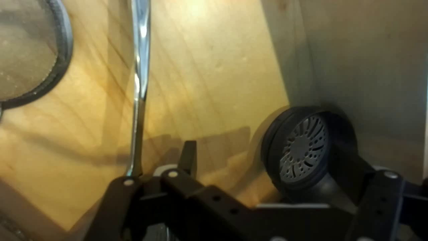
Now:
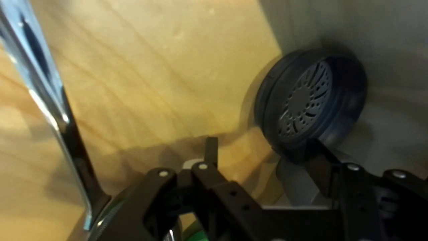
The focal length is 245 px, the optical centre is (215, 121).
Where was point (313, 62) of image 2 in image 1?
[313, 113]
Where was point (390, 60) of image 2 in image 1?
[373, 121]
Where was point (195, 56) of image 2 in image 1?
[226, 87]
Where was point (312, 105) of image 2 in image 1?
[310, 155]
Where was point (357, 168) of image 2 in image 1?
on the gripper
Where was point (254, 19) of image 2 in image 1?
[273, 73]
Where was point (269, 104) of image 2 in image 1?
[275, 140]
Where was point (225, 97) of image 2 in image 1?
[240, 127]
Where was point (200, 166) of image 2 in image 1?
on the gripper
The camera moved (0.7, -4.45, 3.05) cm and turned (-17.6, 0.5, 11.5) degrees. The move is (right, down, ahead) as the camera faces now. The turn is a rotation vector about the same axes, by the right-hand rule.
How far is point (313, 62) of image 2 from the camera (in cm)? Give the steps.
Match in image 1: (313, 113)
Lens distortion: small
With the camera's turn undone = (313, 113) rotated by (17.6, -0.5, -11.5) degrees = (306, 14)
Parallax in y = 14 - 62 = -48 px
Pixels from centre = 14 - 121 = -107 px
Depth = (focal length · move down - pixels from centre · move ahead) / parallax = (245 · (-4.45) - (-107) · 3.05) / (-48) = (-1090.25 - (-326.35)) / (-48) = -763.9 / (-48) = 15.9 cm
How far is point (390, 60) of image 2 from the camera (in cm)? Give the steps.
Match in image 1: (373, 121)
Lens distortion: small
With the camera's turn undone = (373, 121) rotated by (17.6, -0.5, -11.5) degrees = (370, 10)
Parallax in y = 10 - 60 = -50 px
Pixels from centre = 10 - 121 = -111 px
Depth = (focal length · move down - pixels from centre · move ahead) / parallax = (245 · (-4.45) - (-111) · 3.05) / (-50) = (-1090.25 - (-338.55)) / (-50) = -751.7 / (-50) = 15.0 cm
